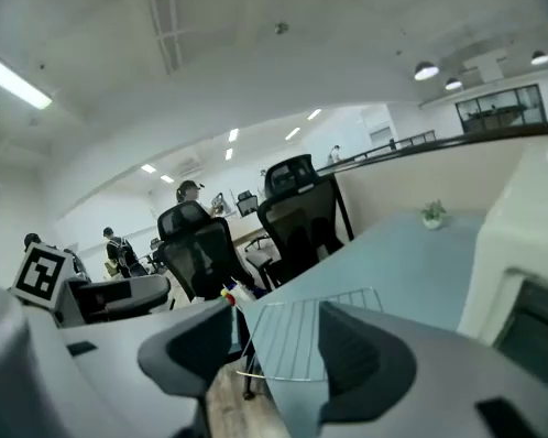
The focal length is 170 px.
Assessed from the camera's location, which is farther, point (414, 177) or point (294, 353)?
point (414, 177)

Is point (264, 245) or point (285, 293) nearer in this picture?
point (285, 293)

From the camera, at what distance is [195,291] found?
102.0cm

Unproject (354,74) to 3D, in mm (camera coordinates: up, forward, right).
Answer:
(3060, 2614, 1691)

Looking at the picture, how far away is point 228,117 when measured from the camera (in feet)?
7.386

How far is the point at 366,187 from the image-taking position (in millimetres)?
829

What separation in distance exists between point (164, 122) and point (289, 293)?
9.007 ft

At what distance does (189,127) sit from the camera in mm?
2102

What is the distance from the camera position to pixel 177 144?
82.11 inches

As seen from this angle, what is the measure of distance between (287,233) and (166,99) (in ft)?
8.803

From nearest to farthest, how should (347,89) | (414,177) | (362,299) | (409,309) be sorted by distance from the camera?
(409,309)
(362,299)
(414,177)
(347,89)

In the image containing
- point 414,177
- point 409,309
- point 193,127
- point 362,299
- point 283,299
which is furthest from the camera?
point 193,127

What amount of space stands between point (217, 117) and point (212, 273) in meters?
2.256

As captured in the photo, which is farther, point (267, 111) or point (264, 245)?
point (264, 245)

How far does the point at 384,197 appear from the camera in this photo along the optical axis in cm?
74.9

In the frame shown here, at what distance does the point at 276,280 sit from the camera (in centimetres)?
105.4

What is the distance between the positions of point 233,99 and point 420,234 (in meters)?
2.817

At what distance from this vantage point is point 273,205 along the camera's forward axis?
0.799m

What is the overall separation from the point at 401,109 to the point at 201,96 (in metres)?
5.294

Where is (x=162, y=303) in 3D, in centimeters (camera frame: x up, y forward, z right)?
(-9.7, 15.9, -12.9)

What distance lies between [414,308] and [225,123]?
278.8 cm

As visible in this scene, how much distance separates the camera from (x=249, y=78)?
2.163 metres

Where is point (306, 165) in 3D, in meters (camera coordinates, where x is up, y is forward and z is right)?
(0.274, 0.816, 0.166)
